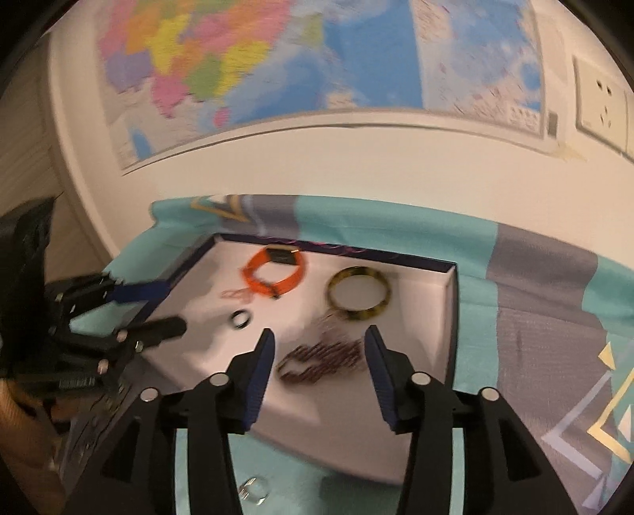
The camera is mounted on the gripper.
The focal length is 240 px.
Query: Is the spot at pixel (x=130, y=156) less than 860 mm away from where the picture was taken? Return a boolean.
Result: True
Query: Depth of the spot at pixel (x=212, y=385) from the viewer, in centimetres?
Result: 7.0 cm, roughly.
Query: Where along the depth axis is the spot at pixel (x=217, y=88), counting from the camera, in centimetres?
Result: The camera is 25.0 cm from the spot at pixel (x=217, y=88).
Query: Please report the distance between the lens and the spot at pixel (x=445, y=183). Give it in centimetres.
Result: Depth: 22.8 cm.
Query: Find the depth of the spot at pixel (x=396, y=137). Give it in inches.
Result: I'd say 8.7 in.
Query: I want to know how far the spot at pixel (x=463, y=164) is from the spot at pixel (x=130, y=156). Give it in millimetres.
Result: Straight line: 721 mm.
